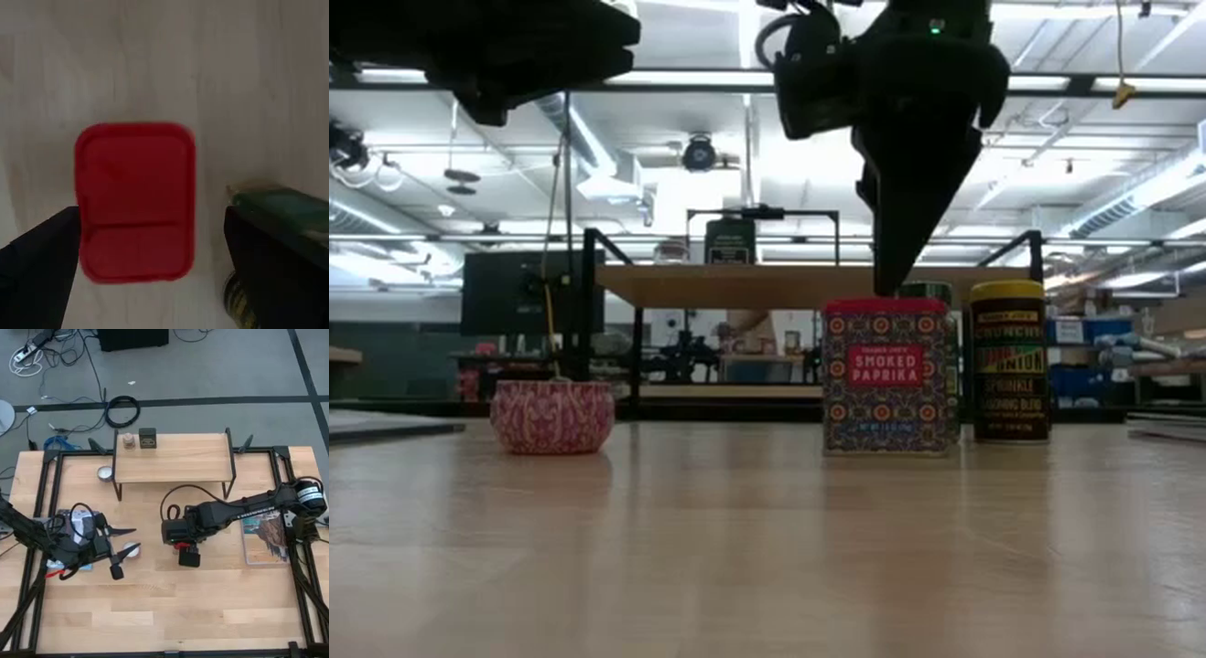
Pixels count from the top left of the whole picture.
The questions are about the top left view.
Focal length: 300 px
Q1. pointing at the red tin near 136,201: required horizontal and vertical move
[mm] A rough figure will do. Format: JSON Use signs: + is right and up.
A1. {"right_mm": -6, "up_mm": 2}

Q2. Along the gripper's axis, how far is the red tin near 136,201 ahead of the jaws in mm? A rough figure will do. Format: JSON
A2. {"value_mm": 7}

